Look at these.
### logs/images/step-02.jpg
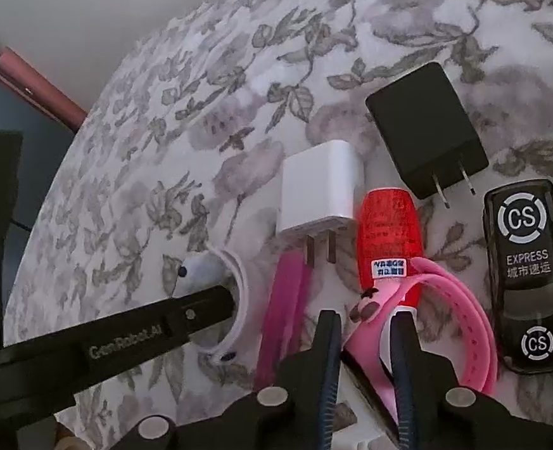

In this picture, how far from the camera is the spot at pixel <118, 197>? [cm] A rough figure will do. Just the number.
39
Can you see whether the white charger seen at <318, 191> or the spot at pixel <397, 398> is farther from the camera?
white charger seen at <318, 191>
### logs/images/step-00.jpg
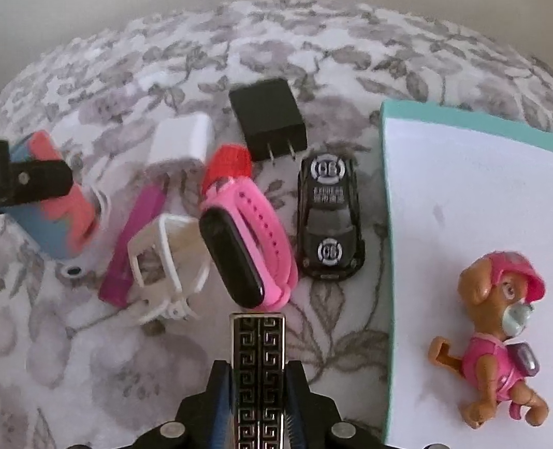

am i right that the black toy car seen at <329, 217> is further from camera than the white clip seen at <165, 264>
Yes.
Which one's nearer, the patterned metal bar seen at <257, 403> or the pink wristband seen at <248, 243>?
patterned metal bar
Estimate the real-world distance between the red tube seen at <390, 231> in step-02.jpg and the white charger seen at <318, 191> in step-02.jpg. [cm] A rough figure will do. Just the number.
4
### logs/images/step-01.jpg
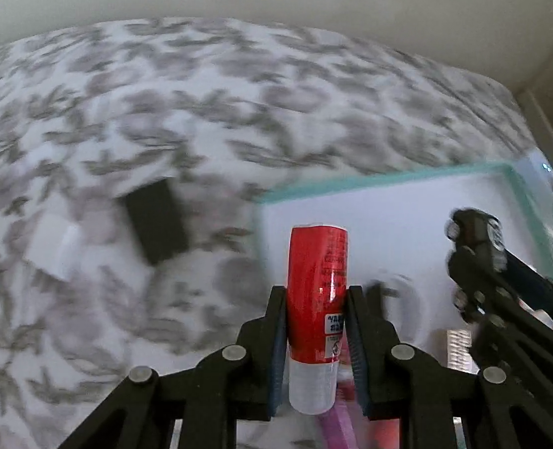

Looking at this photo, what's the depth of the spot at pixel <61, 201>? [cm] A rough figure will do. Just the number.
22
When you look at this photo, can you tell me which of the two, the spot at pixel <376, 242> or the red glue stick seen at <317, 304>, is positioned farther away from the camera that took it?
spot at pixel <376, 242>
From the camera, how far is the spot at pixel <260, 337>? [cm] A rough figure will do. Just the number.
9
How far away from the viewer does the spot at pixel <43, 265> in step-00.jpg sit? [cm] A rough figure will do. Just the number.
19
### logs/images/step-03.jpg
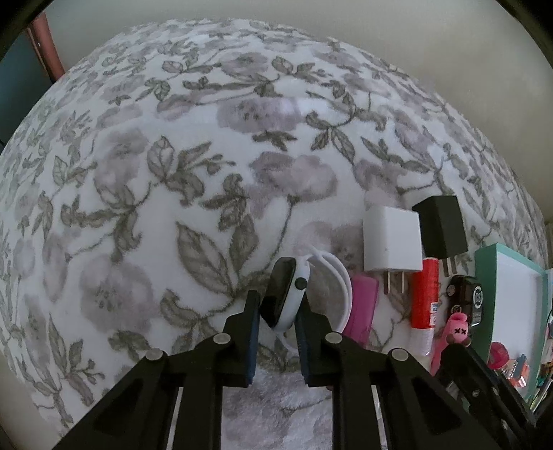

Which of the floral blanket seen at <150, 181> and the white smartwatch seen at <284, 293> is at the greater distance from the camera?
floral blanket
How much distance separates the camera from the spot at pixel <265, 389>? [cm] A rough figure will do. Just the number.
11
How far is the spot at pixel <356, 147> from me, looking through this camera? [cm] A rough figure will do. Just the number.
18
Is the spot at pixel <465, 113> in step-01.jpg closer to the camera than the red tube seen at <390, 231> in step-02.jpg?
No.
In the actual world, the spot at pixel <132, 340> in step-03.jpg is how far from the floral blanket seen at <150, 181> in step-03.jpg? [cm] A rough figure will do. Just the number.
12
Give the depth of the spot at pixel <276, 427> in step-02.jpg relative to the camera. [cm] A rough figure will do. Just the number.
7
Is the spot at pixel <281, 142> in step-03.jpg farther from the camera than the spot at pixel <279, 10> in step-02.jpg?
No.
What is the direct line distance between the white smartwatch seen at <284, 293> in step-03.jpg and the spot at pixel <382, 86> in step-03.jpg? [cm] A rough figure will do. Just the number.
30
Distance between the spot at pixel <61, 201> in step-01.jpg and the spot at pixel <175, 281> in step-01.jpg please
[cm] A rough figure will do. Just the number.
13
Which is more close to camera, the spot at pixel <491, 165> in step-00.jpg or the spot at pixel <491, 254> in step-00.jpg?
spot at pixel <491, 254> in step-00.jpg
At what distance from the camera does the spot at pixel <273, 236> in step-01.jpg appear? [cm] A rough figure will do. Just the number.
23
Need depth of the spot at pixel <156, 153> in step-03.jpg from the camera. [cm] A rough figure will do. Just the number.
16
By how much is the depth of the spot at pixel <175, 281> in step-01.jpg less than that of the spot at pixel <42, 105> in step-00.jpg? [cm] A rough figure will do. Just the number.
14
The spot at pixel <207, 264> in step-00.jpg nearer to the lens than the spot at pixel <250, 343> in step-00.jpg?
No.
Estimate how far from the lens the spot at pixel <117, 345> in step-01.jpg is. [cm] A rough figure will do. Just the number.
18
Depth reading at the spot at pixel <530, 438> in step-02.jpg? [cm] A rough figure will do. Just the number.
6
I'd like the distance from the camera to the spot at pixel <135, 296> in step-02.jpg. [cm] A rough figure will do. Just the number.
29
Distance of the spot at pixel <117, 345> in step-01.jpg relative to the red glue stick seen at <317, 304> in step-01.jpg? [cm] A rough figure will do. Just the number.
16
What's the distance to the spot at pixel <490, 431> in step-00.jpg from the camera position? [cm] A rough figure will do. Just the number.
10
